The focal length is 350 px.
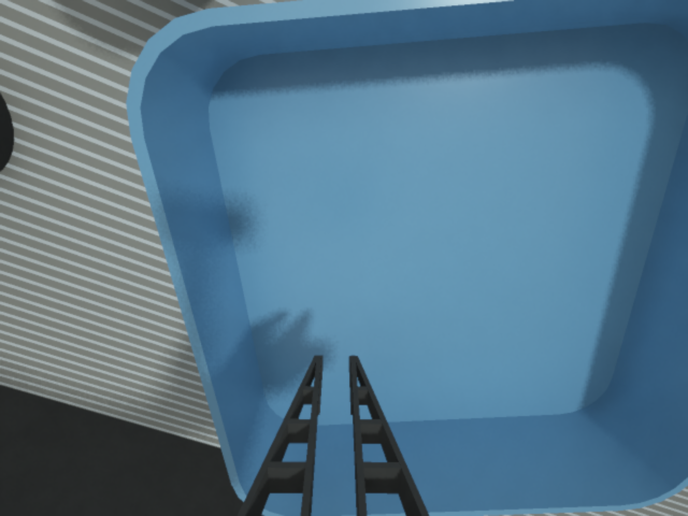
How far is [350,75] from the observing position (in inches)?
8.45

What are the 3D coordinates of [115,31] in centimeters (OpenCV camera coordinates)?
(-13.5, -13.4, 20.9)

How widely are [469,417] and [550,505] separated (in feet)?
0.278

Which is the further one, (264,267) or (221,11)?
(264,267)

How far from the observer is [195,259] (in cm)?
19.5

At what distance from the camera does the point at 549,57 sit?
21.0 cm

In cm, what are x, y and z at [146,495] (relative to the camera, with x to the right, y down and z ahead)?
(-28.6, 34.4, 51.2)

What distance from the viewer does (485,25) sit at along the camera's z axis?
17.5cm

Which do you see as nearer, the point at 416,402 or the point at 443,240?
the point at 443,240

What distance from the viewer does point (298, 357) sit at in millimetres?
297

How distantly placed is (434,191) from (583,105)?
0.102 m

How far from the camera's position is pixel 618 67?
0.694 ft

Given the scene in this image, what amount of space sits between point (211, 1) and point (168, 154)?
101mm

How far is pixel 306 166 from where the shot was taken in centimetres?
23.6

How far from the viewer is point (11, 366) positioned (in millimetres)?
307

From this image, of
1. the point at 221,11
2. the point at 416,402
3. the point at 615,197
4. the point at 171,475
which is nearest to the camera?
the point at 221,11

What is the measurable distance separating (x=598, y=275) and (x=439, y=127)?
0.167 metres
